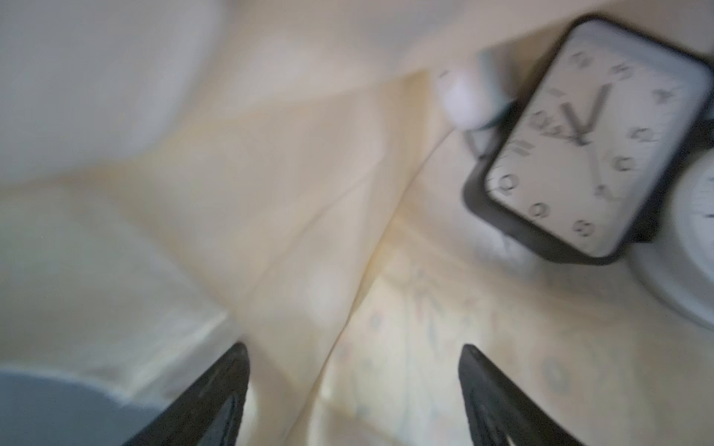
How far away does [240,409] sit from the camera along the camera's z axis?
0.299 feet

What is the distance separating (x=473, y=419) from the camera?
86 millimetres

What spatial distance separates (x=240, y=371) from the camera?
0.297 feet

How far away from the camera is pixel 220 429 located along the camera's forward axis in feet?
0.262

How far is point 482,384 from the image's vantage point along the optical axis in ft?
0.259
